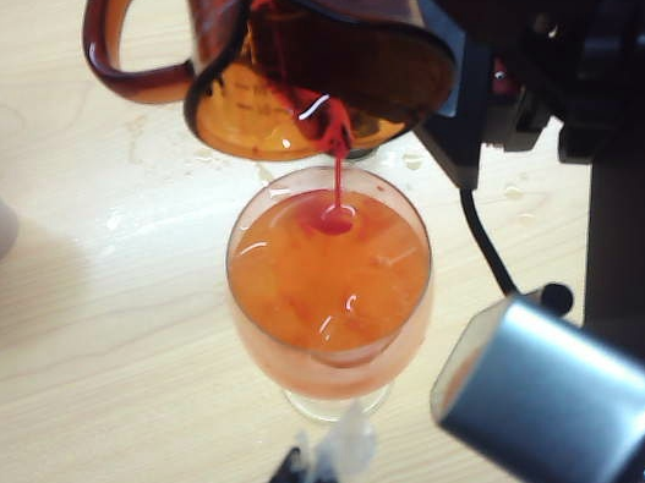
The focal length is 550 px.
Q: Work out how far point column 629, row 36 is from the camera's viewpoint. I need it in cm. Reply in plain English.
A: The scene depth at point column 629, row 36 is 9.9 cm.
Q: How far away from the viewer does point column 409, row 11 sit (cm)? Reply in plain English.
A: Looking through the camera, point column 409, row 11 is about 11.0 cm away.
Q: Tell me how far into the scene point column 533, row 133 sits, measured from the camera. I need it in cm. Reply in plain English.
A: Measured from the camera, point column 533, row 133 is 16.9 cm away.
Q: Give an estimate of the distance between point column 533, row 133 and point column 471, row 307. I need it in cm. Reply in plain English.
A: Going straight from point column 533, row 133 to point column 471, row 307 covers 21.6 cm.
